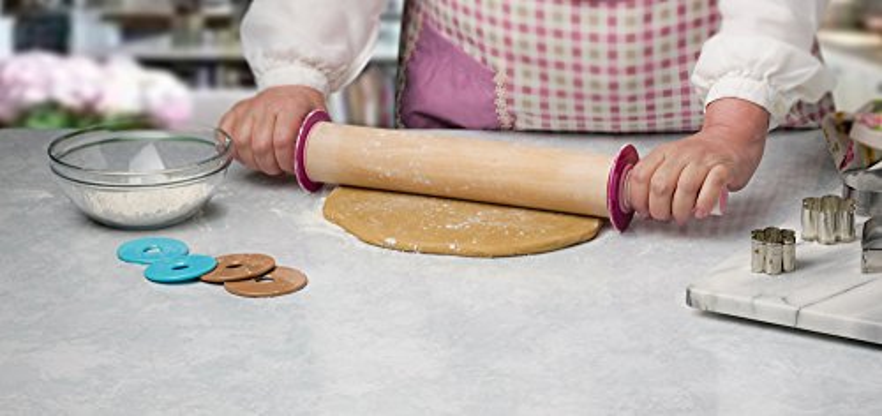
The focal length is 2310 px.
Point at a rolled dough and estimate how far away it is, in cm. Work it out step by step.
Position in the image: (452, 222)
Edge pixels: (325, 212), (593, 237)
Span in pixels = √((593 - 325)² + (237 - 212)²) = 269 px
True span ≈ 22.7 cm
Distance from the camera = focal length × true span / span in pixels = 2310 × 22.7 / 269 = 194.9 cm
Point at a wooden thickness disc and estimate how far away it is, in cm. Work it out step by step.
Position in the image: (269, 284)
Edge pixels: (226, 289), (306, 277)
Span in pixels = √((306 - 226)² + (289 - 277)²) = 81 px
True span ≈ 6.4 cm
Distance from the camera = focal length × true span / span in pixels = 2310 × 6.4 / 81 = 182.5 cm
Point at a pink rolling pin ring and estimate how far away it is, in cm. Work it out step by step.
Position in the image: (618, 187)
Edge pixels: (618, 230), (625, 145)
Span in pixels = √((625 - 618)² + (230 - 145)²) = 85 px
True span ≈ 7.2 cm
Distance from the camera = focal length × true span / span in pixels = 2310 × 7.2 / 85 = 195.7 cm
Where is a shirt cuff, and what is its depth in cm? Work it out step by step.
Position in the image: (752, 96)
Edge pixels: (711, 85), (789, 108)
Span in pixels = √((789 - 711)² + (108 - 85)²) = 81 px
True span ≈ 7.3 cm
Distance from the camera = focal length × true span / span in pixels = 2310 × 7.3 / 81 = 208.2 cm
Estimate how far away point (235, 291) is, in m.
1.818
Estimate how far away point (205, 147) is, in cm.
207.3
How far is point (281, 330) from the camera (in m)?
1.744
